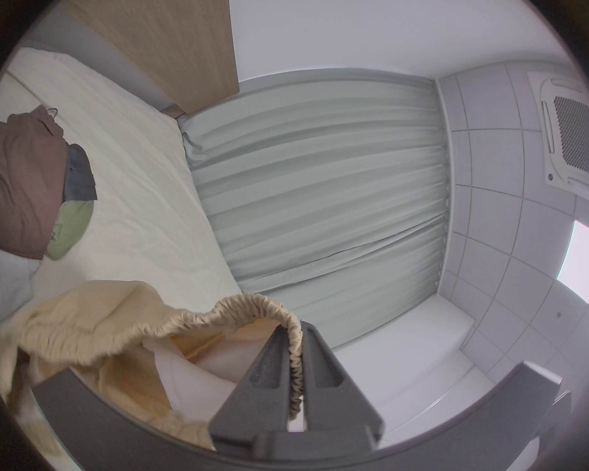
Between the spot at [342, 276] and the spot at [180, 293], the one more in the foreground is the spot at [180, 293].
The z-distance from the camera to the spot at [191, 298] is 0.60 m.
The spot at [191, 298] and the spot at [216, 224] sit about 0.68 m from each other.
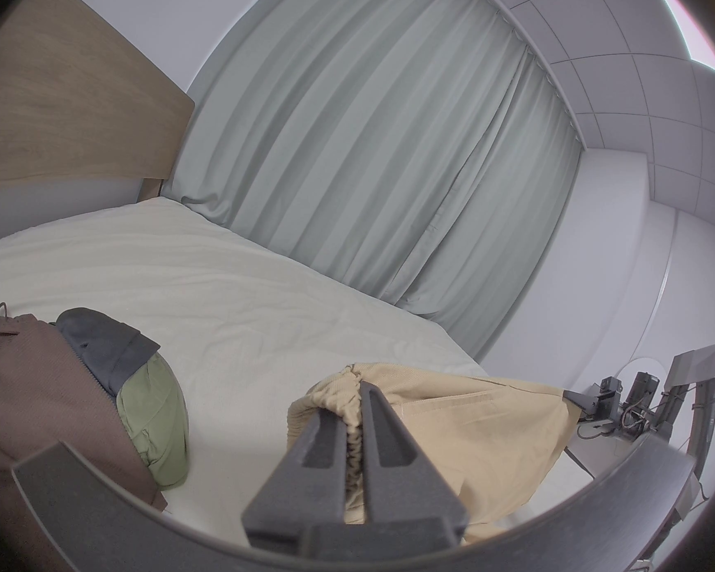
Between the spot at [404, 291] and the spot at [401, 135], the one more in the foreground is the spot at [401, 135].
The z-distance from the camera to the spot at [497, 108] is 1.02 m.
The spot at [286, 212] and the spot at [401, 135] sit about 0.74 m from each other.
